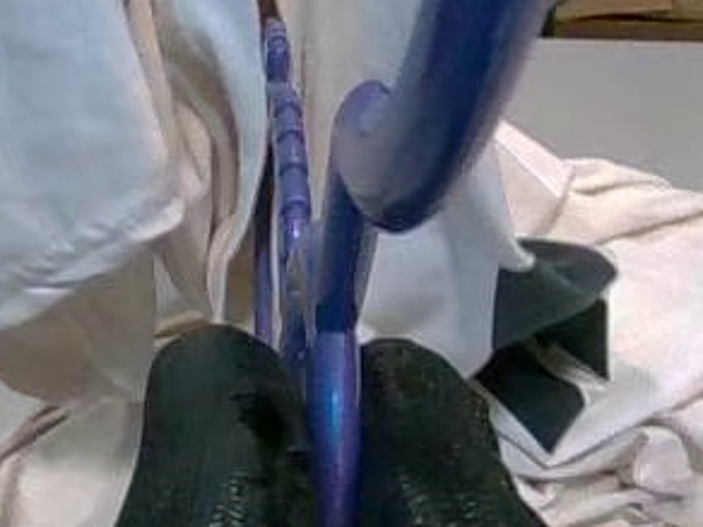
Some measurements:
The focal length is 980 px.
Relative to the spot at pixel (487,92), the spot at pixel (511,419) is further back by 0.236m.
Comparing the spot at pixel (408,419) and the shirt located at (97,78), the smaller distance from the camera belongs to the spot at pixel (408,419).
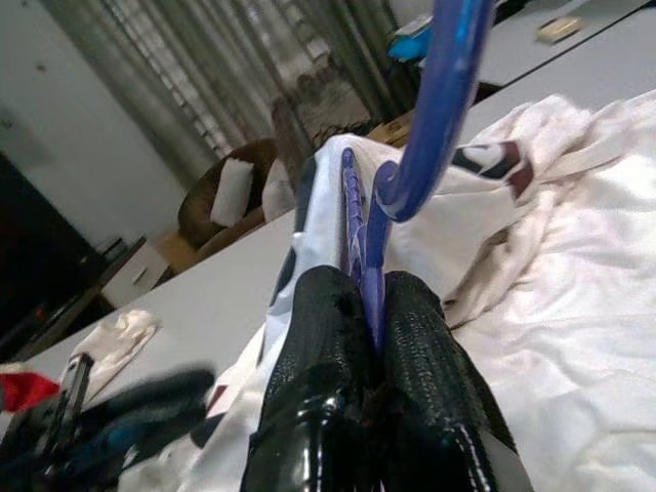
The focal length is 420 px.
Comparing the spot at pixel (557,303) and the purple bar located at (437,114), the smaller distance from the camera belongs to the purple bar located at (437,114).
